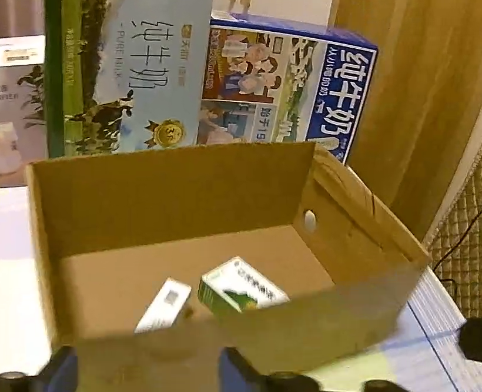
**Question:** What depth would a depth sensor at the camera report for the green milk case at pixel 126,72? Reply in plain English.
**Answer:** Around 52.2 cm.

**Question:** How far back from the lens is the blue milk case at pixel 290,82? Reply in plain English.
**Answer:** Roughly 64.8 cm.

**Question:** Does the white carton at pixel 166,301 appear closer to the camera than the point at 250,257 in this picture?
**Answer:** yes

